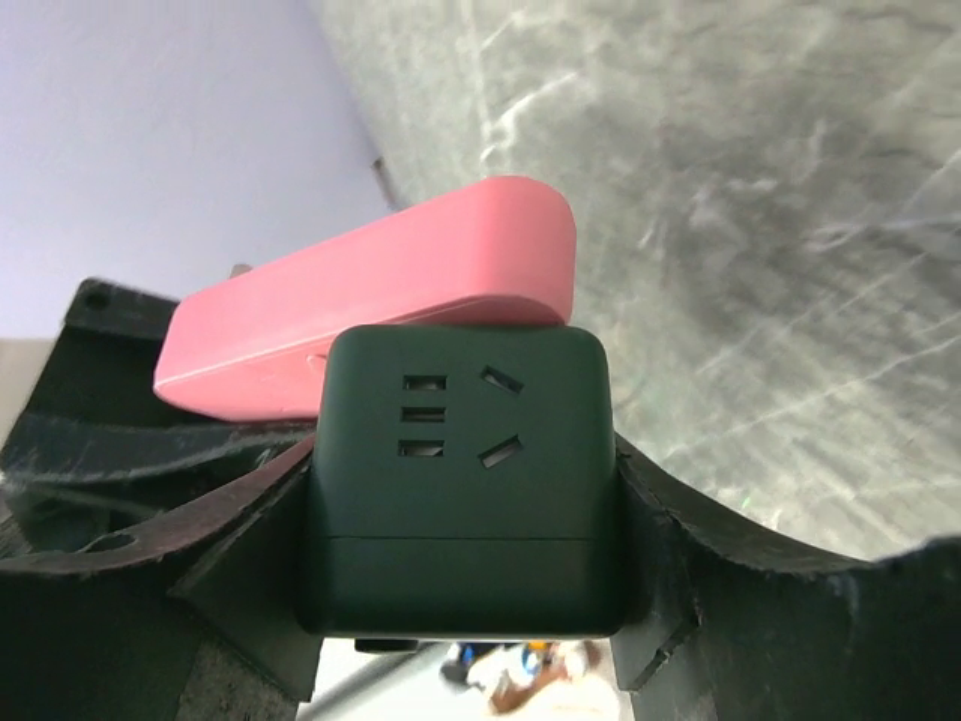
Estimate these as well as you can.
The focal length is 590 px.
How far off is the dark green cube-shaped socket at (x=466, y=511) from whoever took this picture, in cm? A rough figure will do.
Estimated at 10 cm.

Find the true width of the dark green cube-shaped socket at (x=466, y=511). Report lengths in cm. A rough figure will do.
My estimate is 5 cm.

